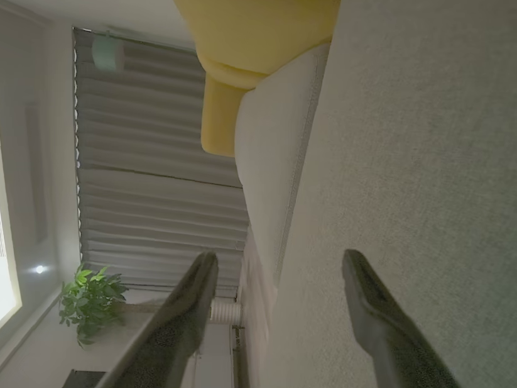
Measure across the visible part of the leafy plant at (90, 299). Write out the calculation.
Real size ≈ 62.4 cm
Edges: (74, 280), (111, 323)
Apparent size = √((111 − 74)² + (323 − 280)²) = 57 px
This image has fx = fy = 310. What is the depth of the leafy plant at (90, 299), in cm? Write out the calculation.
Distance from the camera = focal length × real size / apparent size = 310 × 62.4 / 57 = 339.4 cm
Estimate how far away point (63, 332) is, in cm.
331.1
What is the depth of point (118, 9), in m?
2.094
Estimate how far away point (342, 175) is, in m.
0.273
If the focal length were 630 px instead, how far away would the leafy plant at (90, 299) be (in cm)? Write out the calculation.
Distance from the camera = focal length × real size / apparent size = 630 × 62.4 / 57 = 689.7 cm
